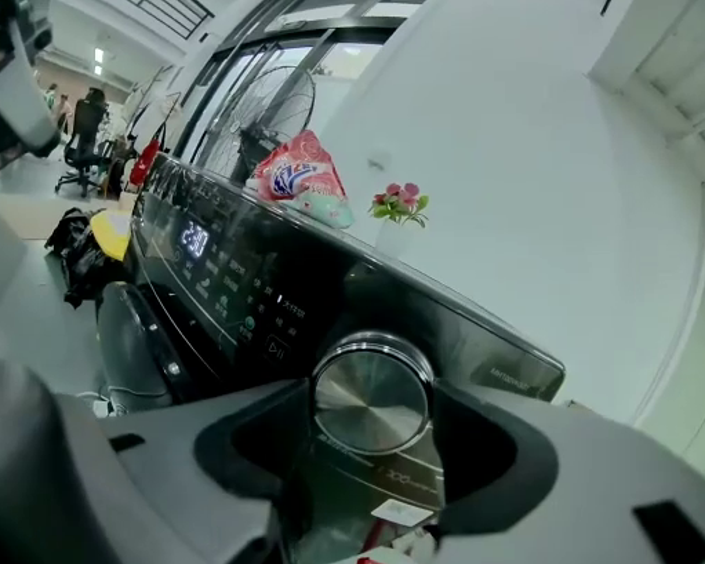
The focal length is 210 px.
Question: Work out which of the spot at pixel x=541, y=287 and the spot at pixel x=323, y=155 is closer to the camera.
Answer: Should be the spot at pixel x=323, y=155.

Question: Of the spot at pixel x=189, y=219 and the spot at pixel x=382, y=400, which one is farther from the camera?
Answer: the spot at pixel x=189, y=219

Question: Locate the dial and estimate the distance from the camera (cm).
Answer: x=371, y=396, 9 cm

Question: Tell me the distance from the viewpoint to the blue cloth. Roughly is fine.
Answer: I can't tell, because I don't see any blue cloth.

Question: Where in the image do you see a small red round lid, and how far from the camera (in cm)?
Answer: I can't find the small red round lid in this picture.

